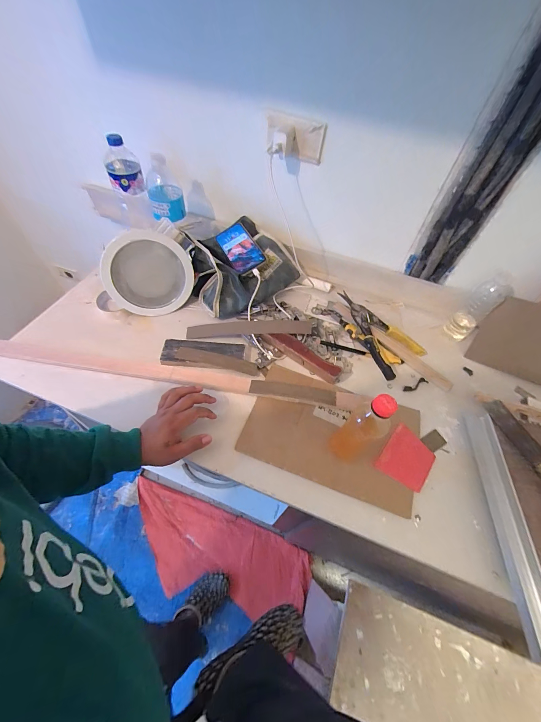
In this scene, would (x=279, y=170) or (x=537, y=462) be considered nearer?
(x=537, y=462)

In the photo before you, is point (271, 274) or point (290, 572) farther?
point (290, 572)

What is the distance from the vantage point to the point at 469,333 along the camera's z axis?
672mm

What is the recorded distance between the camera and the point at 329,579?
1108 millimetres

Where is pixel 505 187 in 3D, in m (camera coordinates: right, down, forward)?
(0.434, -0.321, 0.523)

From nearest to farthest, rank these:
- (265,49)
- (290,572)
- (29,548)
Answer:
(29,548)
(265,49)
(290,572)

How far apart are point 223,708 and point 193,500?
2.379 ft

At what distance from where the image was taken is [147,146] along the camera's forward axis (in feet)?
2.33

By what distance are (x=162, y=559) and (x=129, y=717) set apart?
107.3 cm

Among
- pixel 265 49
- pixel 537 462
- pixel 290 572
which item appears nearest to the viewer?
pixel 265 49

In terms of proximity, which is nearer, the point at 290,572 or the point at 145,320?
the point at 145,320

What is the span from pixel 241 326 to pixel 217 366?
0.11 m

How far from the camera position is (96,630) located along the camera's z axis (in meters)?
0.25

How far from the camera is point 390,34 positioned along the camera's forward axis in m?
0.43

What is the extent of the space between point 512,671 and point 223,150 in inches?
54.70

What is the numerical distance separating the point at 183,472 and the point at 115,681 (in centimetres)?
102.0

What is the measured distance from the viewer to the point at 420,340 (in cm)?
68.1

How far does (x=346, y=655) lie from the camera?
0.63 meters

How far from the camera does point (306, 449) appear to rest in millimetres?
513

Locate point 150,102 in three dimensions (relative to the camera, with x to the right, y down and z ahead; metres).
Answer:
(-0.236, -0.507, 0.554)

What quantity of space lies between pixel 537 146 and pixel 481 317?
11.98 inches

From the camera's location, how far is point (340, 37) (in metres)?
0.39

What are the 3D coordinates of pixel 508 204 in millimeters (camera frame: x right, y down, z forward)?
(466, -305, 552)
